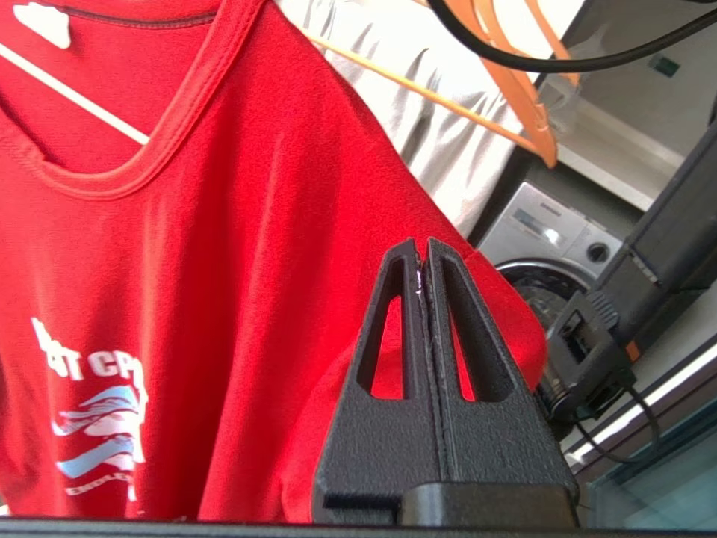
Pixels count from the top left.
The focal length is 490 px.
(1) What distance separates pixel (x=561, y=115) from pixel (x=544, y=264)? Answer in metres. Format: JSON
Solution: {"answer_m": 0.46}
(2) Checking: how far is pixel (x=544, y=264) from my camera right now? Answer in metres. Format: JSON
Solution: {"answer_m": 1.50}
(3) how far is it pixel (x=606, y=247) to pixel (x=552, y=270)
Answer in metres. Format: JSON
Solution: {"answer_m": 0.18}
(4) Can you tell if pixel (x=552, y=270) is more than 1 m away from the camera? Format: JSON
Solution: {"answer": true}
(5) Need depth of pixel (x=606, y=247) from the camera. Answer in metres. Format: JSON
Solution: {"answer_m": 1.38}
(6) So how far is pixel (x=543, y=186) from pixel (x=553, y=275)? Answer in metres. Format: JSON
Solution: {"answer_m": 0.29}
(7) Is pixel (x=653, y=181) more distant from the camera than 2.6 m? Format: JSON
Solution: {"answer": false}
